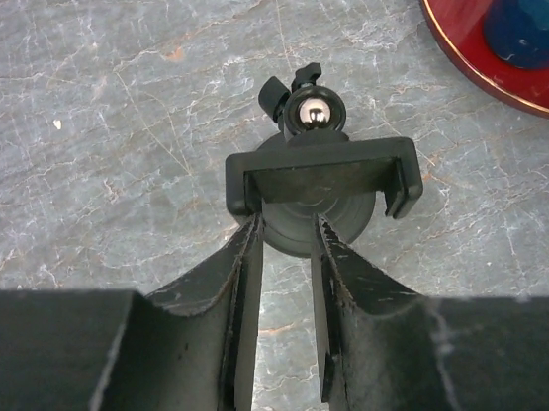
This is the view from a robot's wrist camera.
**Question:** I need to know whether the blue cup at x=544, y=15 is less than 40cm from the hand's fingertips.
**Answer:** yep

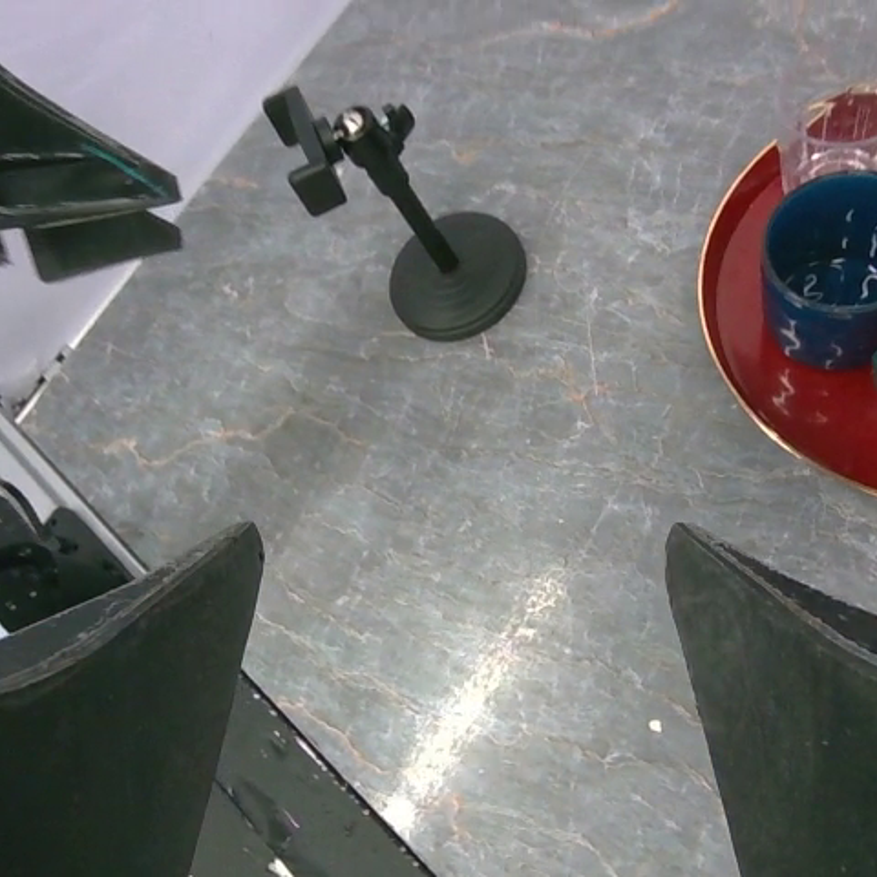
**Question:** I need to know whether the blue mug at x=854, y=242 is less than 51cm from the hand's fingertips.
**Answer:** yep

